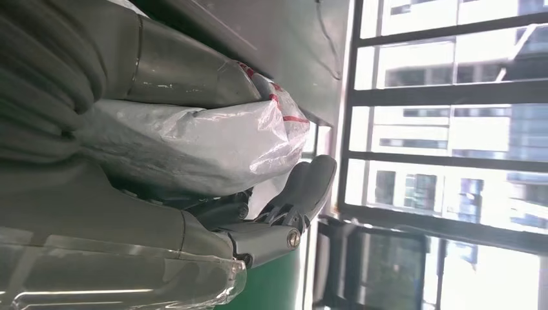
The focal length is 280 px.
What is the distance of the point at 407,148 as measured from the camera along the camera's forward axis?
110.89 inches

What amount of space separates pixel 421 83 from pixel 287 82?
289.3 cm

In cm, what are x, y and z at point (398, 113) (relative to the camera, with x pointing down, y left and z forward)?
(-47.5, -131.7, 291.6)

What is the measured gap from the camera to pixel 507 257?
2218mm

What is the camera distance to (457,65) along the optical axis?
8.918ft

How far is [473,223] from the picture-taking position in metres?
2.394

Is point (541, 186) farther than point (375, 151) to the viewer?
No

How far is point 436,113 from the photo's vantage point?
273.9cm

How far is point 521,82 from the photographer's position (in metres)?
2.422

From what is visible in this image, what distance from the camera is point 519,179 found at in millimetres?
2328

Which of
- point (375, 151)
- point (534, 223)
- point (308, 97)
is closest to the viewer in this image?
point (308, 97)

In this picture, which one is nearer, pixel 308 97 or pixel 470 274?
pixel 308 97

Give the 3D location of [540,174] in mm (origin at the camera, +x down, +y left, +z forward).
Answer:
(129, -2197, 2264)

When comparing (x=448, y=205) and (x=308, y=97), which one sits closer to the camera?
(x=308, y=97)

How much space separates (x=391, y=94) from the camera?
9.684 feet

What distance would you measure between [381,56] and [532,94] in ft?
4.566

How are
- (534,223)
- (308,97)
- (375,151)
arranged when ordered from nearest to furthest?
(308,97), (534,223), (375,151)

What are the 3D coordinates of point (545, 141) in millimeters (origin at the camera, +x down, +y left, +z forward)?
(-138, -2247, 2279)

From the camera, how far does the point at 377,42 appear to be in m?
3.131

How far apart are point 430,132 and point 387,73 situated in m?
0.799

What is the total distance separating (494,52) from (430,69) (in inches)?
20.66

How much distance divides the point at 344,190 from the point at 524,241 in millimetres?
1523

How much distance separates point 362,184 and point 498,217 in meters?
1.169
